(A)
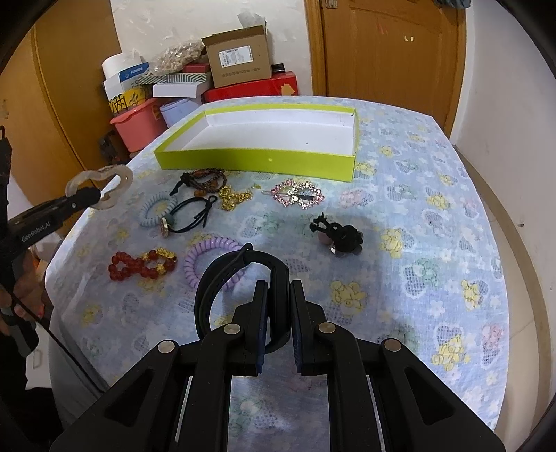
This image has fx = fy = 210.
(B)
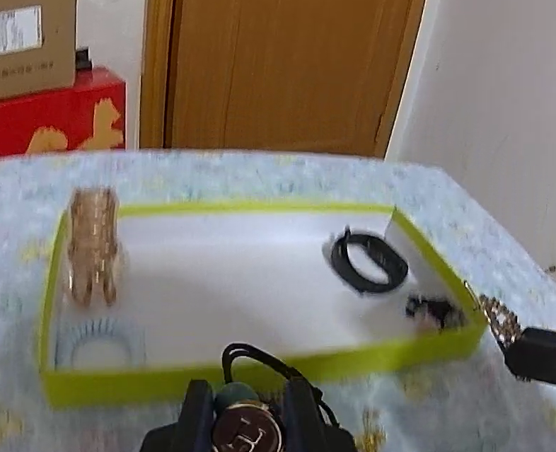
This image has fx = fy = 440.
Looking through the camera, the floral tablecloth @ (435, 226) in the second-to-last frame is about 16.5 cm away.
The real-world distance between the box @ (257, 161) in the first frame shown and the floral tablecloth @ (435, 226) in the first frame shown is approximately 19.9 cm.
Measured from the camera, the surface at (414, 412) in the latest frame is 23.5 cm away.
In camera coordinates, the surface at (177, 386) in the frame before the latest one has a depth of 5.1 cm.
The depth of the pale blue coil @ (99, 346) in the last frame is 23.3 cm.
